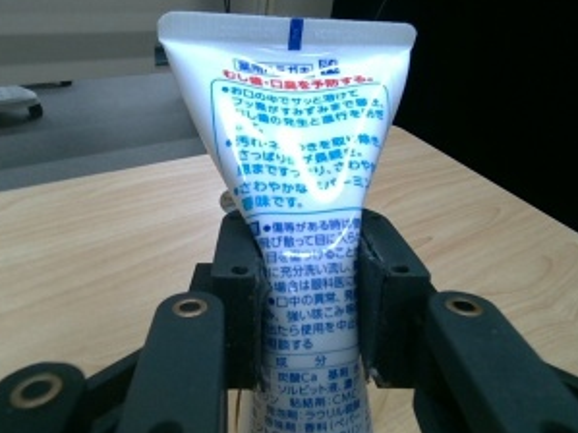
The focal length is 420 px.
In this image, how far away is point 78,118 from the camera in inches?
65.91

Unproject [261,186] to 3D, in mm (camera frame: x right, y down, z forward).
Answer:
(-6, -6, 88)

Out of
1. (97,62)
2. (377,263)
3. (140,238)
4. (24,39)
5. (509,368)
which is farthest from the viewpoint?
(97,62)

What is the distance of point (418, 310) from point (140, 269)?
8.82 inches

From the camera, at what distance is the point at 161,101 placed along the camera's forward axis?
6.302 ft

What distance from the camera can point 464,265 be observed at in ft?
1.05

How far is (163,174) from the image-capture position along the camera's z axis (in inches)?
14.11

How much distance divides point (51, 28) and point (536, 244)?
121.9cm

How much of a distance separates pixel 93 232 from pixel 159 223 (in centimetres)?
4.7

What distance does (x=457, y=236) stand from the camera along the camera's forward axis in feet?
1.14

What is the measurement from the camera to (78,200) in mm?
313

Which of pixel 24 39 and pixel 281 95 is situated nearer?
pixel 281 95

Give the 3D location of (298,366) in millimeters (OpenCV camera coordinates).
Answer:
(2, 30, 84)

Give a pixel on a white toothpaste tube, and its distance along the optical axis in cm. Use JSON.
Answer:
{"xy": [296, 151], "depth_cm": 9.0}

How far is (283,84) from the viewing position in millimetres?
92

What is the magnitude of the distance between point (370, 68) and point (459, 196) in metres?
0.33

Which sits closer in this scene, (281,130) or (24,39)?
(281,130)

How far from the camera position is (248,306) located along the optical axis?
0.08m
